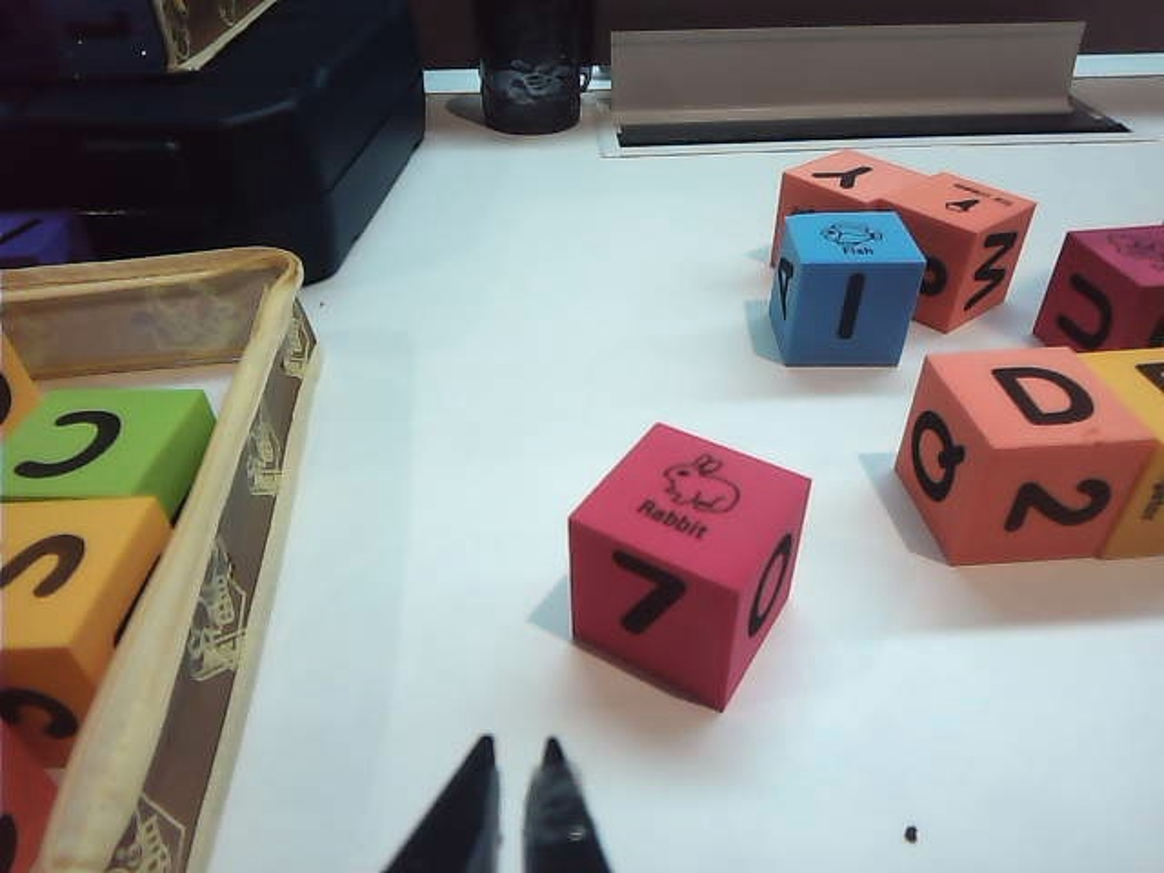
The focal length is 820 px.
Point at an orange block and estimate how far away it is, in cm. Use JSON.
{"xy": [1024, 455], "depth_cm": 24.5}
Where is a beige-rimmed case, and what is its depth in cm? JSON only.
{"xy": [148, 773], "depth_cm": 18.0}
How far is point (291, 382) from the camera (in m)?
0.337
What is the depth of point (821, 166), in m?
0.417
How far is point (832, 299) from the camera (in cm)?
34.6
